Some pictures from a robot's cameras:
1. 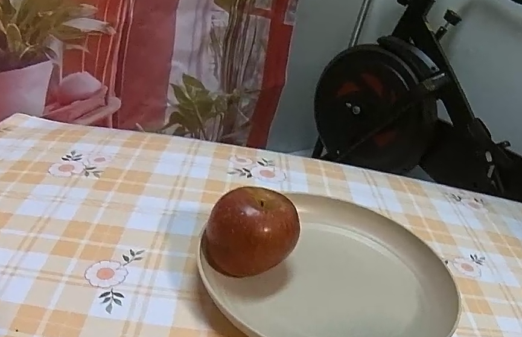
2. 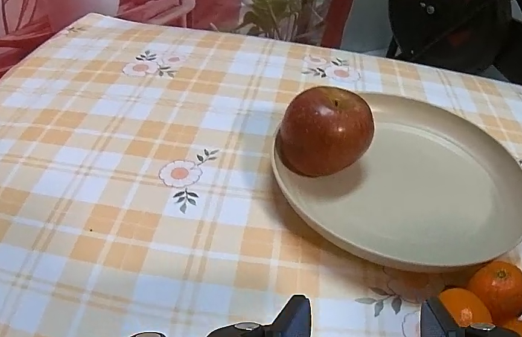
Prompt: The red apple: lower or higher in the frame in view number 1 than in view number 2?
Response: lower

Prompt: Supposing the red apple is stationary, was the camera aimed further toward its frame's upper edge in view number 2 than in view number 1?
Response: no

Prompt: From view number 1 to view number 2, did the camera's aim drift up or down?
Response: down

